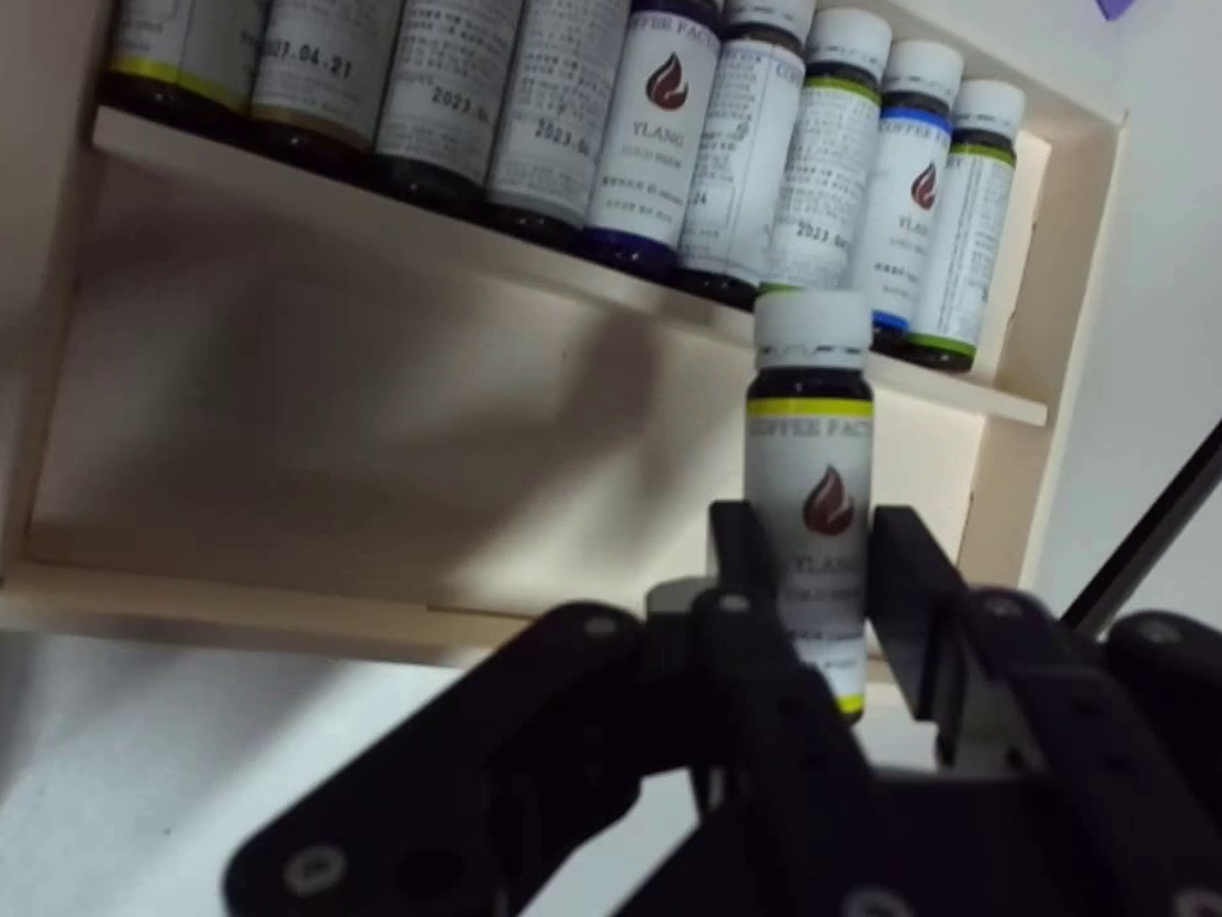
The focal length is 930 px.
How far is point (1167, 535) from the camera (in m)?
0.336
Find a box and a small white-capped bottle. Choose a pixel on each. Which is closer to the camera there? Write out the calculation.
Box: pixel (365, 419), depth ≈ 20.9 cm
Small white-capped bottle: pixel (807, 446), depth ≈ 16.2 cm
Comparison: 16.2 < 20.9
Answer: small white-capped bottle
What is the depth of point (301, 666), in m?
0.213
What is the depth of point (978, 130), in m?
0.250
